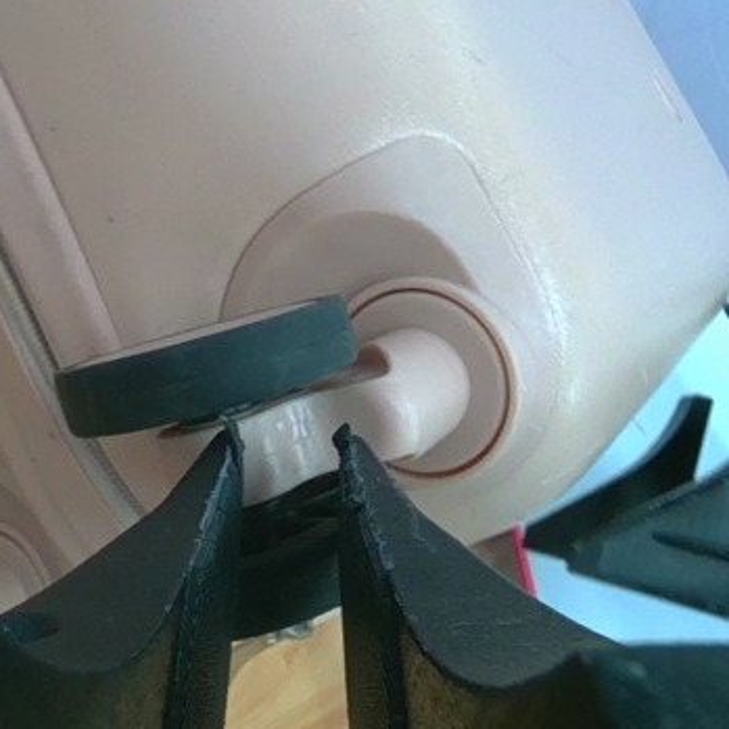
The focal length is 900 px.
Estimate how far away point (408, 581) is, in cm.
9.5
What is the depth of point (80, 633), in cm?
7.6
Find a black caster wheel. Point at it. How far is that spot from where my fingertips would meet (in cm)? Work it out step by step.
Where the fingertips would meet: at (290, 452), depth ≈ 14.9 cm
Black caster wheel: at (205, 389), depth ≈ 15.6 cm
Forward = object depth − fingertip depth = 15.6 − 14.9 = 0.7 cm
Right of the fingertips ≈ -1.5 cm
Down from the fingertips ≈ -1.0 cm
Straight-line distance = √(forward² + right² + down²) = √(0.7² + (-1.5)² + (-1.0)²) = 1.9 cm
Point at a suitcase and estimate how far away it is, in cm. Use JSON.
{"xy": [228, 61], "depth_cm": 21.4}
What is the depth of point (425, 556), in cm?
9.5
